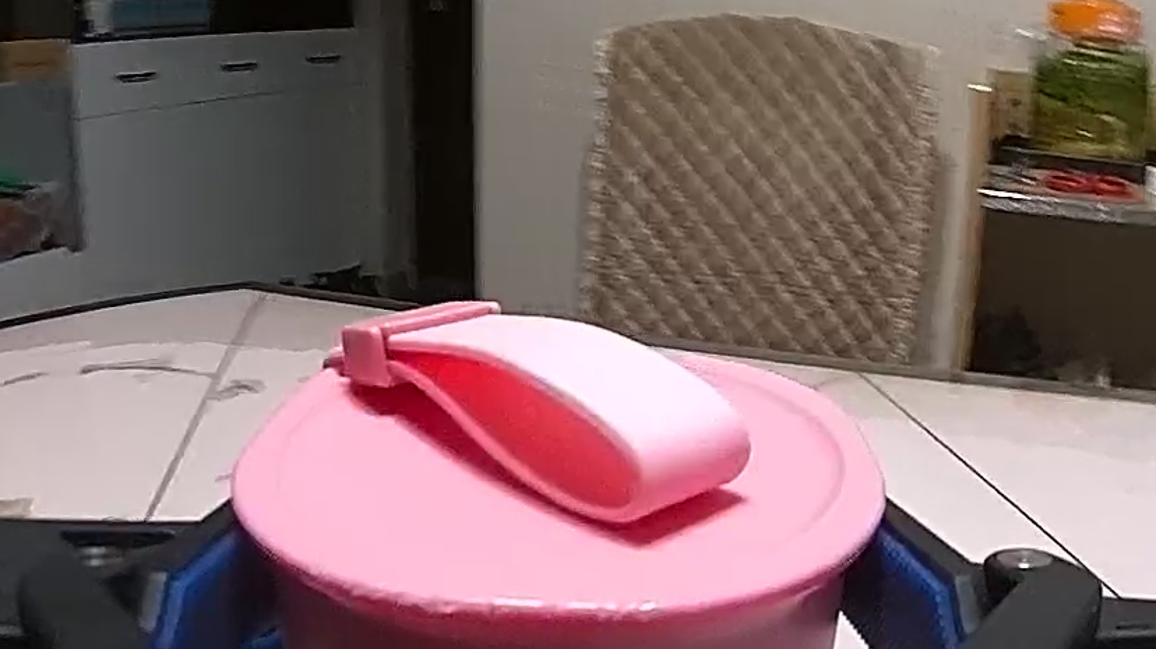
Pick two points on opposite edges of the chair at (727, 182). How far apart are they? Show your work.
Actual size ≈ 43.8 cm
Opposite edges: (587, 167), (941, 205)
Apparent size = √((941 − 587)² + (205 − 167)²) = 356 px
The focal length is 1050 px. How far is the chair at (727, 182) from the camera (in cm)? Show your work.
Depth = focal length × actual size ÷ apparent size = 1050 × 43.8 ÷ 356 = 129.2 cm
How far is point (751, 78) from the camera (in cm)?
123.0
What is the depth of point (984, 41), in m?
1.218
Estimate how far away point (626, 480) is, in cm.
11.6
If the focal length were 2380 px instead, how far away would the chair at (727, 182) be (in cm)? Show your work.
Depth = focal length × actual size ÷ apparent size = 2380 × 43.8 ÷ 356 = 292.8 cm
